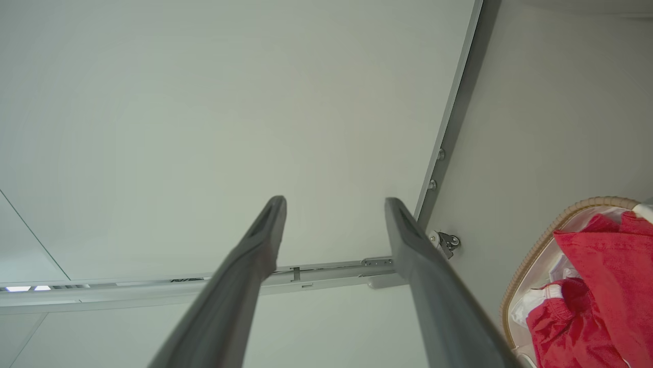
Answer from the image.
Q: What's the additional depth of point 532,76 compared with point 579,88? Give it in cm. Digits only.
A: 8.2
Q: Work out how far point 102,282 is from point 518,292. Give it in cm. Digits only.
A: 113.9
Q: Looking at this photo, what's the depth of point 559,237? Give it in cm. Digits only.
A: 29.4
